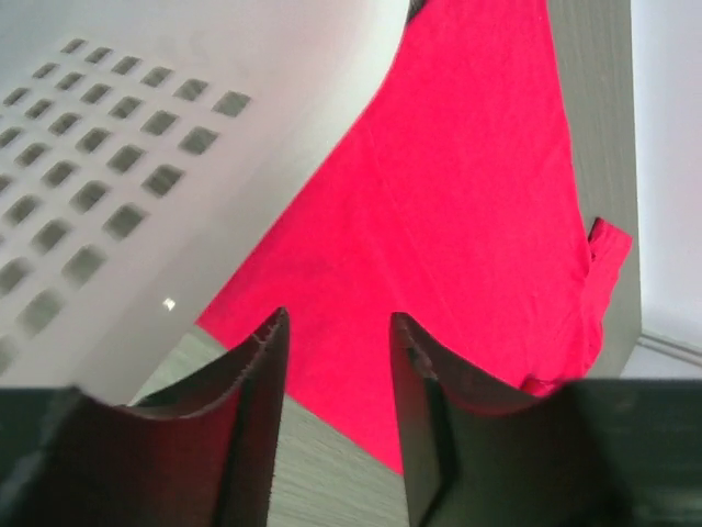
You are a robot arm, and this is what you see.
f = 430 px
point (510, 183) z distance from camera ... 13.7 inches
point (524, 158) depth beyond point (353, 203) ... 4.5 inches
deeper of point (504, 272) and point (146, 197) ... point (504, 272)
depth order point (259, 270) vs point (463, 254) - farther ... point (463, 254)
dist point (524, 158) to point (146, 197) ... 13.0 inches
